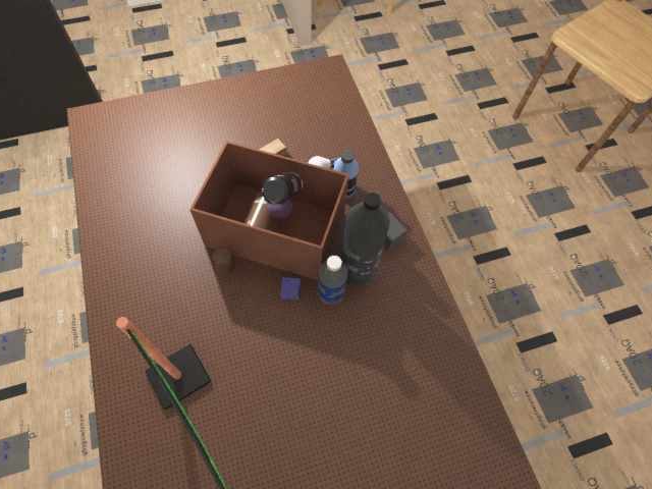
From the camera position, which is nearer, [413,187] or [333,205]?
[333,205]

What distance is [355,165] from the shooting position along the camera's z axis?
119.3 centimetres

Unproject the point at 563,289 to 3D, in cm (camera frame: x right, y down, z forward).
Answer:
(93.0, 17.7, 192.7)

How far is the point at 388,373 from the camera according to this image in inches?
42.44

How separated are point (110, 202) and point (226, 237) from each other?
1.191 ft

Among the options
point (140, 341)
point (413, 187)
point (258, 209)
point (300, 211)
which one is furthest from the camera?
point (413, 187)

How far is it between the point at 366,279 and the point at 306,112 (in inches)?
21.96

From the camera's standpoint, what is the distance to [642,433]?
5.534ft

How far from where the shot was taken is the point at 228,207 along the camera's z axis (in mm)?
1259

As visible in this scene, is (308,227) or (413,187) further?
(413,187)

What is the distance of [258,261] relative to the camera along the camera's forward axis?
3.896 feet

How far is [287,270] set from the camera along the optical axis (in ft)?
3.871

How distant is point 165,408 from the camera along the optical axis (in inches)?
40.05

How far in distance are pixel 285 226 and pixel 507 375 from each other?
1054 mm

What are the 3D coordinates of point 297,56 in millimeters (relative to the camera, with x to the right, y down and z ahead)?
(-143, -949, 2479)

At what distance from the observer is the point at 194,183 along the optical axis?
4.240ft

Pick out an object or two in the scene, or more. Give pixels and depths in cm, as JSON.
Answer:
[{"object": "bottle", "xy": [332, 280], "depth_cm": 103.9}, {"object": "block", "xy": [289, 288], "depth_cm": 112.8}, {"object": "jar", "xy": [281, 187], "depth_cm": 103.5}]

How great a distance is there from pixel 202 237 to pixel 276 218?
0.184m
